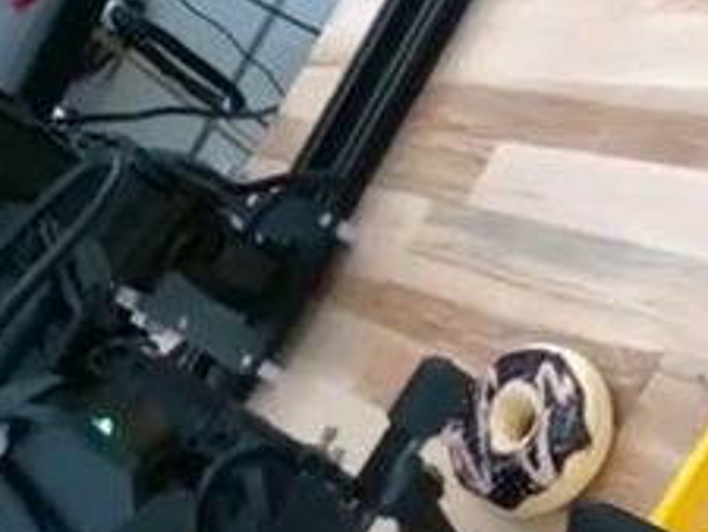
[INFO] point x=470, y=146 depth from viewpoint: 65.5 cm
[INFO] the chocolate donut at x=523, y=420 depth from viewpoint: 47.6 cm
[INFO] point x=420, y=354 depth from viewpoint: 59.2 cm
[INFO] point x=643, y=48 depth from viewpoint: 58.3 cm
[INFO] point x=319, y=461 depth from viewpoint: 40.2 cm
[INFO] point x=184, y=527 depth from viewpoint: 9.4 cm
